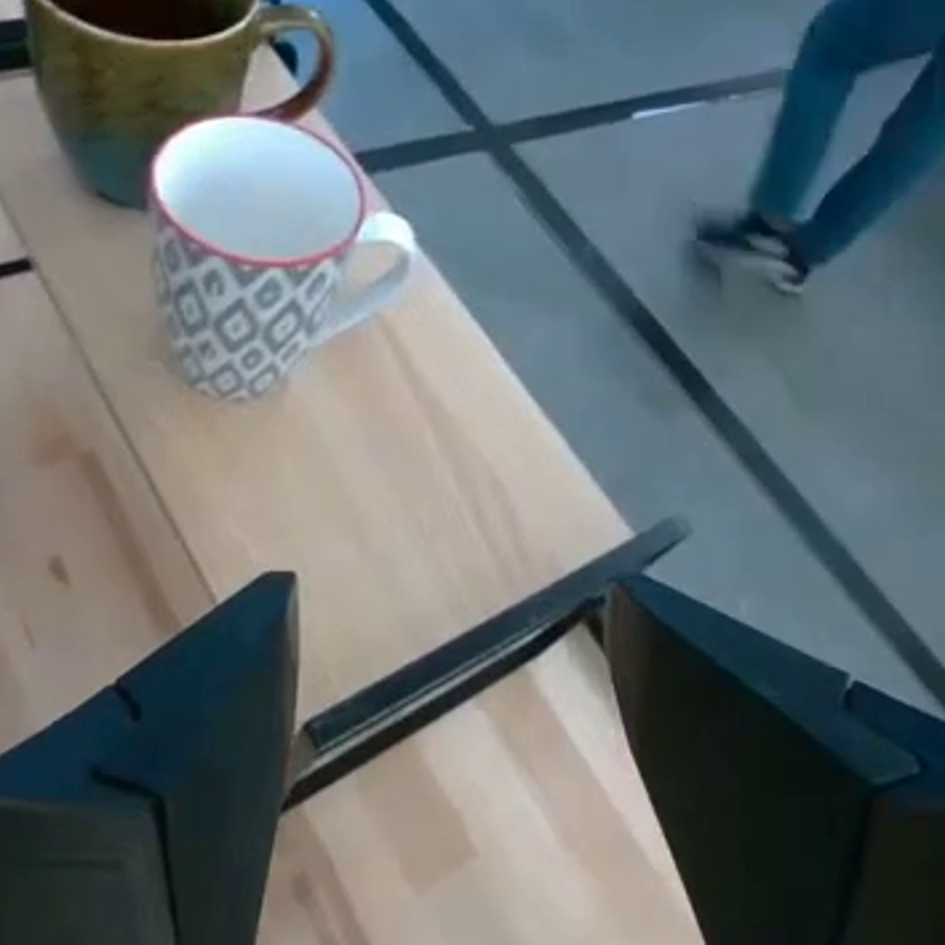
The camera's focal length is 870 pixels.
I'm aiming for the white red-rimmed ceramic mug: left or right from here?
left
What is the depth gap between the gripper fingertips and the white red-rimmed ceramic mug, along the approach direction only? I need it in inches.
10.1 inches
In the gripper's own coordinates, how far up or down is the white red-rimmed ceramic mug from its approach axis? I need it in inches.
1.3 inches up
